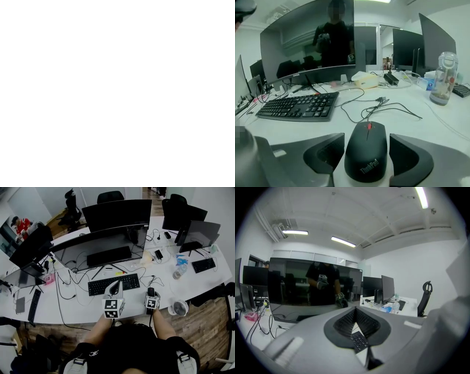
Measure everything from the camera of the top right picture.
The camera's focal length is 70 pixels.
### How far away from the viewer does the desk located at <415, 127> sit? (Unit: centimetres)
11 centimetres.

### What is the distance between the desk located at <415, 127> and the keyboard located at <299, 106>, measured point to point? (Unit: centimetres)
32 centimetres.

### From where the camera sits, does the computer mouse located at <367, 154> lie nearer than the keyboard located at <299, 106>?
Yes.

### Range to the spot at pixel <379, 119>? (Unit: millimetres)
153 millimetres.

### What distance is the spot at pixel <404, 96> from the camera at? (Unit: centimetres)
23 centimetres.

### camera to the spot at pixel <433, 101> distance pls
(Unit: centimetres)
17 centimetres.

